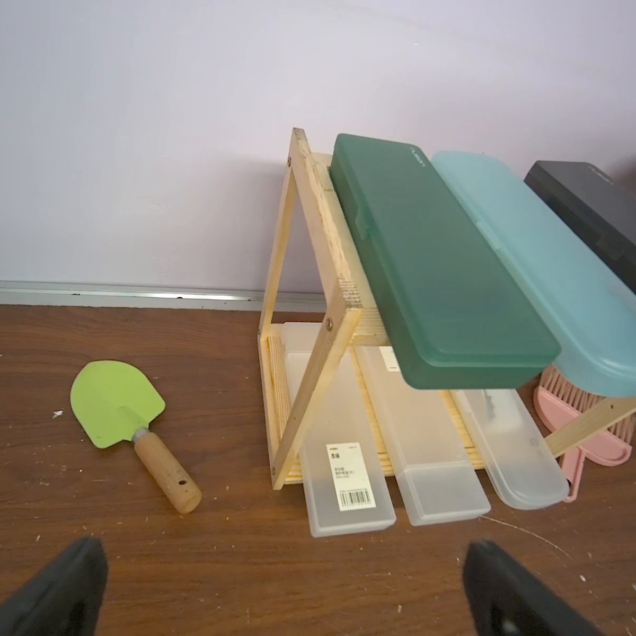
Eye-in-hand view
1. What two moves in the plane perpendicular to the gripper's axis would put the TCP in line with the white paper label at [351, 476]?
Right by 5.5 cm; down by 15.0 cm
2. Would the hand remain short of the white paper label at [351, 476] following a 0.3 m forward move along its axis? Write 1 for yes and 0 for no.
0
